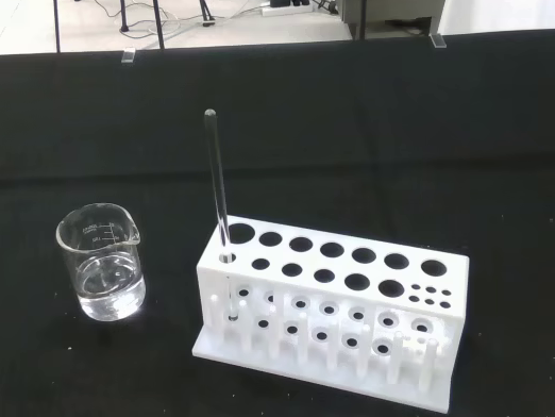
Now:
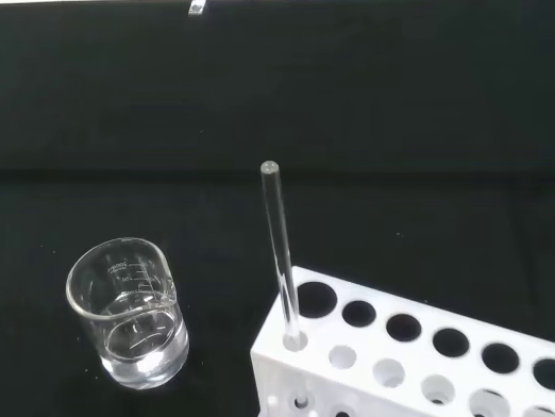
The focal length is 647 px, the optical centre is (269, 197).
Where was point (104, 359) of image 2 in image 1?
[83, 298]
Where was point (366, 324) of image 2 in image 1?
[275, 244]
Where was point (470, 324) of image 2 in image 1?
[344, 239]
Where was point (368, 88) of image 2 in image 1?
[270, 111]
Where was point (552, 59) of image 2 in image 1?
[405, 86]
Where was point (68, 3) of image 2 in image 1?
[16, 56]
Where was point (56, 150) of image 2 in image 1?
[21, 165]
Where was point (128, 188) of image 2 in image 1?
[84, 189]
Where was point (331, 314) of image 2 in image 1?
[251, 240]
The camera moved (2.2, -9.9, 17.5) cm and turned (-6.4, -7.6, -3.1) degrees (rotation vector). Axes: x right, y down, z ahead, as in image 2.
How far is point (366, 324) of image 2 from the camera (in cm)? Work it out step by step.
Same point in image 1: (275, 244)
Lens distortion: small
With the camera's turn undone = (275, 244) rotated by (6.4, 7.6, 3.1) degrees = (361, 174)
Disparity in y = 174 - 324 = -150 px
Pixels from centre = 174 - 197 = -23 px
Depth = (focal length * move down - pixels from centre * move ahead) / disparity = (647 * (-9.9) - (-23) * 17.5) / (-150) = (-6405.3 - (-402.5)) / (-150) = -6002.8 / (-150) = 40.0 cm
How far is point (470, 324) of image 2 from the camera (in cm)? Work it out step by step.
Same point in image 1: (344, 239)
Lens distortion: small
With the camera's turn undone = (344, 239) rotated by (6.4, 7.6, 3.1) degrees = (432, 173)
Disparity in y = 173 - 324 = -151 px
Pixels from centre = 173 - 197 = -24 px
Depth = (focal length * move down - pixels from centre * move ahead) / disparity = (647 * (-9.9) - (-24) * 17.5) / (-151) = (-6405.3 - (-420)) / (-151) = -5985.3 / (-151) = 39.6 cm
